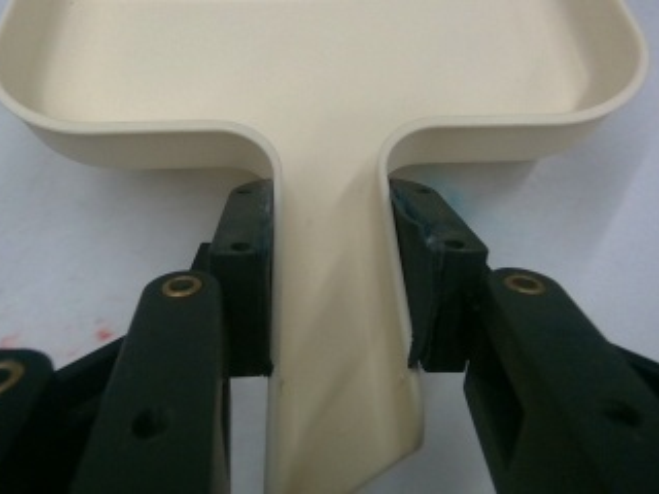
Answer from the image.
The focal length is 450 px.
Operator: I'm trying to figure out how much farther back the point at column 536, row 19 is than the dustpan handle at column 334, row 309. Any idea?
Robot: 4.1 cm
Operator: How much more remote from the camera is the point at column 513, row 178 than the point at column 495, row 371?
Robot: 7.6 cm
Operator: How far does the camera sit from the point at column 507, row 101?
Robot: 13.1 cm
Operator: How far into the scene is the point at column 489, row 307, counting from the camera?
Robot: 7.3 cm
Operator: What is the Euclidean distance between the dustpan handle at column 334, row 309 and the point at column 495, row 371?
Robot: 4.2 cm
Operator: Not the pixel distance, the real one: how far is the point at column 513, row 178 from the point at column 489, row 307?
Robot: 9.0 cm
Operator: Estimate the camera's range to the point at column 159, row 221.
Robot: 14.7 cm
